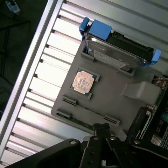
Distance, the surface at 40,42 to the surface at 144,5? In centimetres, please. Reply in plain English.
That's roughly 27.8 centimeters.
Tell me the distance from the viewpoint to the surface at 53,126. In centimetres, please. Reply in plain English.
Close to 35.0 centimeters.
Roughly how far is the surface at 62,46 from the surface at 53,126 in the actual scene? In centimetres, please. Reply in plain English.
approx 20.1 centimeters
